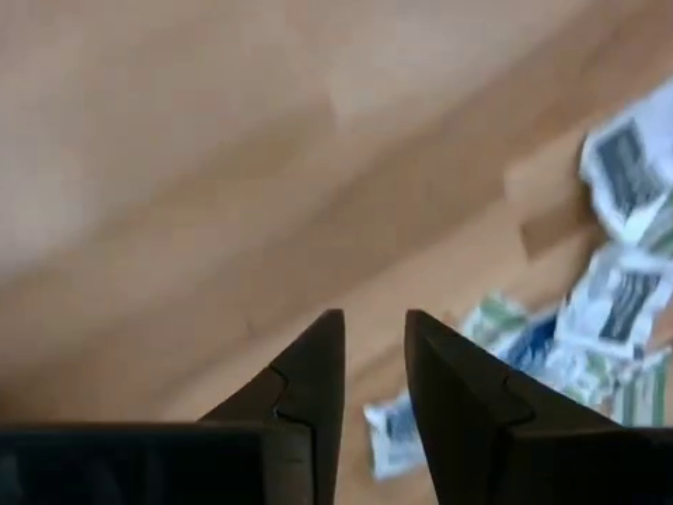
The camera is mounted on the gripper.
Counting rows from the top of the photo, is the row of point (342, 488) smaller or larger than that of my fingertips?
larger

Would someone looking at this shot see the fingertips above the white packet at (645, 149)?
no

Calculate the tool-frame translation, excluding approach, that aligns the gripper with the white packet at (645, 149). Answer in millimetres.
117 mm right, 34 mm up

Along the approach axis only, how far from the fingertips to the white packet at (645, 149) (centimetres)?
9.1 cm

